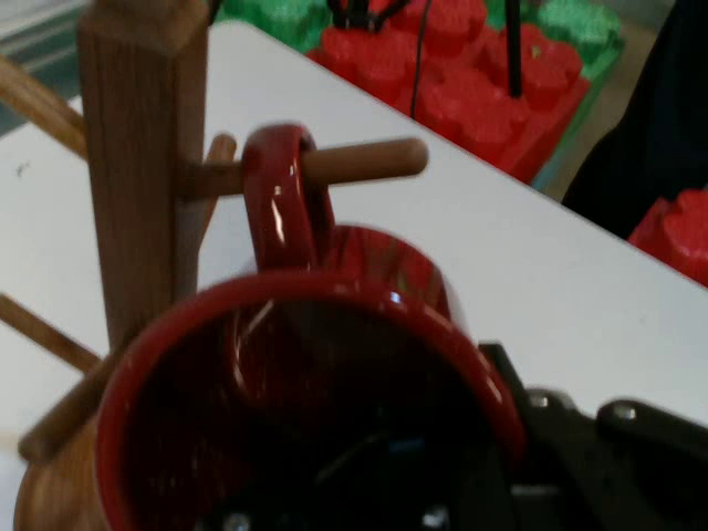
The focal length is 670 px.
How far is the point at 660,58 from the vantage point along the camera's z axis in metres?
0.817

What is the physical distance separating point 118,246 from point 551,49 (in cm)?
82.9

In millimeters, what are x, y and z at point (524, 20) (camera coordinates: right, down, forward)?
(246, -354, 976)

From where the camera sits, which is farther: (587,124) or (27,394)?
(587,124)

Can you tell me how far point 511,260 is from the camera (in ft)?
1.897

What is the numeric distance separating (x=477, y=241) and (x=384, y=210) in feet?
0.281

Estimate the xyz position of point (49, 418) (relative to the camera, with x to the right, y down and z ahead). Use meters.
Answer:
(-0.081, 0.041, 0.179)

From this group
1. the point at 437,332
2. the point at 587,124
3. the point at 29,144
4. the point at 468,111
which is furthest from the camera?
the point at 587,124

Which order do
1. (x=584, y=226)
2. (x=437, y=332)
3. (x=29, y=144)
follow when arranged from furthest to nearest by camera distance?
(x=584, y=226) > (x=29, y=144) > (x=437, y=332)

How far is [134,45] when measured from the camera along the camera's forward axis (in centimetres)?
13.7

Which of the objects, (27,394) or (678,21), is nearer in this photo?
(27,394)

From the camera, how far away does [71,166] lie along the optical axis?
0.546 m

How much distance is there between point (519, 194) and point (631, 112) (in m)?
0.316

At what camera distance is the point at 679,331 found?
56.4 cm

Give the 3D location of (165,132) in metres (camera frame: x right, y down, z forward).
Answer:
(-0.043, -0.030, 0.152)

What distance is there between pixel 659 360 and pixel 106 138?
19.61 inches

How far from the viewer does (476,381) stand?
0.127 m

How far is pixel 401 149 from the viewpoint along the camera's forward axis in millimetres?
151

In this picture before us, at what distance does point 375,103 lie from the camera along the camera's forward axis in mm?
687

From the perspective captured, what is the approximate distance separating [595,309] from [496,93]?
1.143 ft

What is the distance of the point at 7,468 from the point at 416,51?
649 mm

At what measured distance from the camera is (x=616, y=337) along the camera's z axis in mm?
544

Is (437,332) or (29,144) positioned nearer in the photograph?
(437,332)
